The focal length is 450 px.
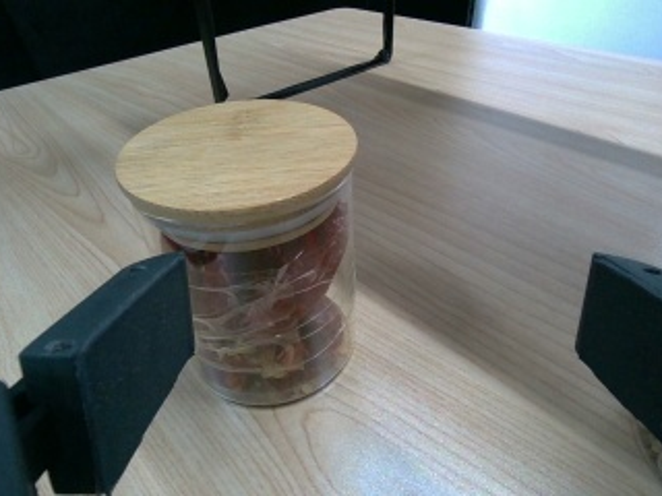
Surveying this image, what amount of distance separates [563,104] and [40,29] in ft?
3.797

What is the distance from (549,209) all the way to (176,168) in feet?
0.665

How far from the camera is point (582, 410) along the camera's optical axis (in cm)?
15.0

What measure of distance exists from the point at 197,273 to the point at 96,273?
0.125m

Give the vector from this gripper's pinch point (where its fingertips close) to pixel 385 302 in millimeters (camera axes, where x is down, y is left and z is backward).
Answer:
(15, -12, -83)

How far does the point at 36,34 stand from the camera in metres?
1.037

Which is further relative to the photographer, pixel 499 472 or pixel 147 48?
pixel 147 48

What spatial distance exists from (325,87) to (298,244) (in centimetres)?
32.1

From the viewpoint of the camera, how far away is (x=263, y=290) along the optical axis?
0.123 meters

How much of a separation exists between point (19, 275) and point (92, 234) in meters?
0.039

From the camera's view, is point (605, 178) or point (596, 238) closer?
point (596, 238)

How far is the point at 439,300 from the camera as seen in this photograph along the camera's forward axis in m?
0.194

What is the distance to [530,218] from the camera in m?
0.237

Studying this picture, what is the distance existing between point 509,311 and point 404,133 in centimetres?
17.8

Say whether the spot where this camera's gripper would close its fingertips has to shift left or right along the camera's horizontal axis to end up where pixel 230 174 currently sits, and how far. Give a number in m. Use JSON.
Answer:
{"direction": "left", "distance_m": 0.038}

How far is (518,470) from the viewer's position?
0.446 feet

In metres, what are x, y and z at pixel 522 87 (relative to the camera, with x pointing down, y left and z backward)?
(-0.140, -0.167, -0.387)

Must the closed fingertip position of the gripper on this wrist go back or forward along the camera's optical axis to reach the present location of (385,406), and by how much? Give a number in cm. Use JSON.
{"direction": "forward", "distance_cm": 4.4}

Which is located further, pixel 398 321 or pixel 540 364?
pixel 398 321

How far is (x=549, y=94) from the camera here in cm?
37.3

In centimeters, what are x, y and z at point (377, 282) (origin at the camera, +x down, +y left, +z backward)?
(1.6, -2.1, -20.5)

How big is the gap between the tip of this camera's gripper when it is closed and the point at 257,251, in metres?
0.032

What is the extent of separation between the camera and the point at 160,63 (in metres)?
0.491

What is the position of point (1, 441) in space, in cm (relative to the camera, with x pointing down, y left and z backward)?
(2.1, 3.6, -5.0)

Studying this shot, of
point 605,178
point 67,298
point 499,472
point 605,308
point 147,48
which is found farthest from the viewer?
point 147,48

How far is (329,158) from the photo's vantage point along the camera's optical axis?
4.73 inches

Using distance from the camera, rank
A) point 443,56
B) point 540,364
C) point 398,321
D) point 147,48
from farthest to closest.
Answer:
point 147,48 → point 443,56 → point 398,321 → point 540,364
